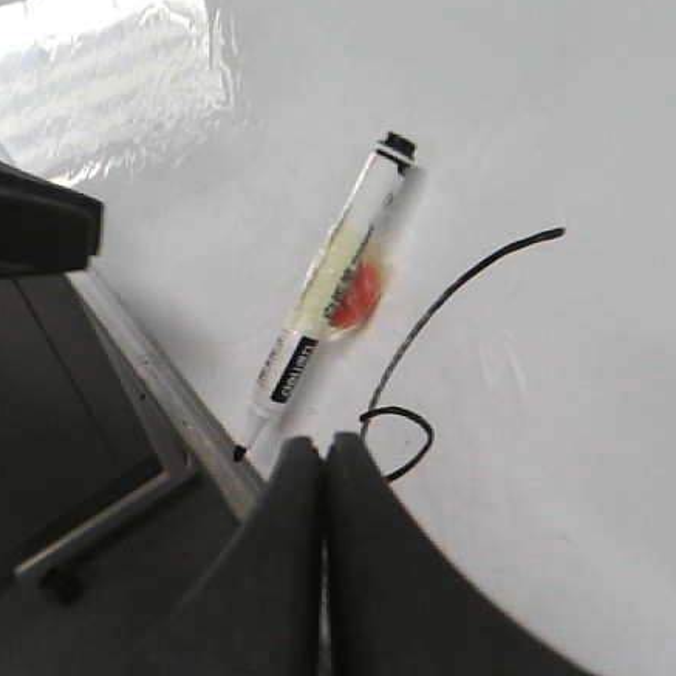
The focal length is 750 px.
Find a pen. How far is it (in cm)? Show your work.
Pixel: (334, 266)
Edge pixels: (302, 290), (338, 308)
Apparent size = √((338 - 302)² + (308 - 290)²) = 40 px
True size ≈ 1.5 cm
Distance = focal length · true size / apparent size = 750 · 1.5 / 40 = 28.1 cm
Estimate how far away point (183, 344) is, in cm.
36.8
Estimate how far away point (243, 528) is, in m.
0.085
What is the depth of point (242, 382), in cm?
33.2
